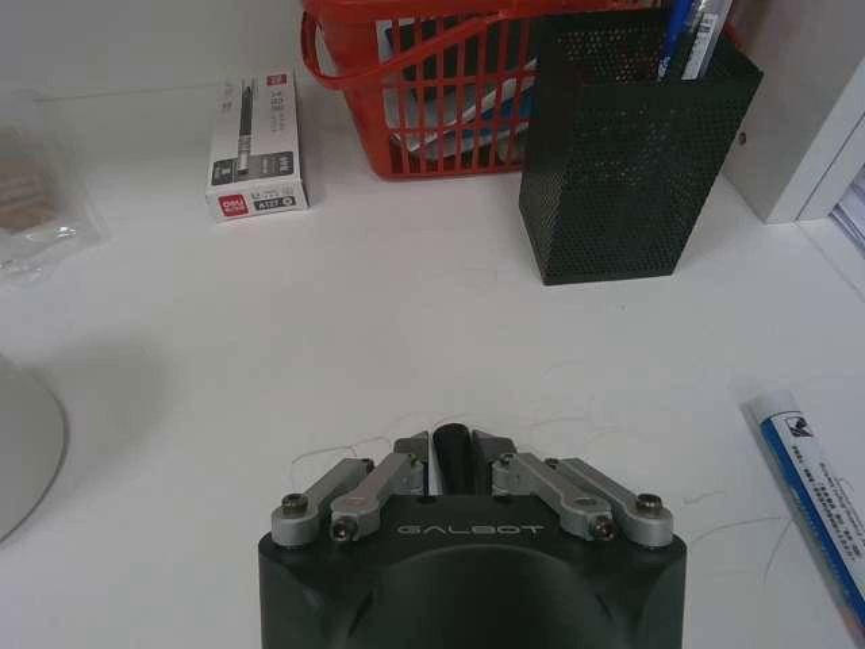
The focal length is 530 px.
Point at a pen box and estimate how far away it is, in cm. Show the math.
Pixel: (258, 148)
Edge pixels: (211, 151), (297, 141)
Apparent size = sqrt((297 - 211)^2 + (151 - 141)^2) = 87 px
Real size ≈ 5.4 cm
Depth = focal length * real size / apparent size = 530 * 5.4 / 87 = 32.9 cm
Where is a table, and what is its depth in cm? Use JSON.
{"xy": [339, 340], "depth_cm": 26.4}
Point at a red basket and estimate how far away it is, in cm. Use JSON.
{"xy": [421, 95], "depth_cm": 29.1}
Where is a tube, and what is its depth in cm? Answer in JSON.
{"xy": [811, 473], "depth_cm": 20.3}
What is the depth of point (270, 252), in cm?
30.5
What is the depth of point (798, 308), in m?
0.268
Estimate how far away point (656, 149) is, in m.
0.225
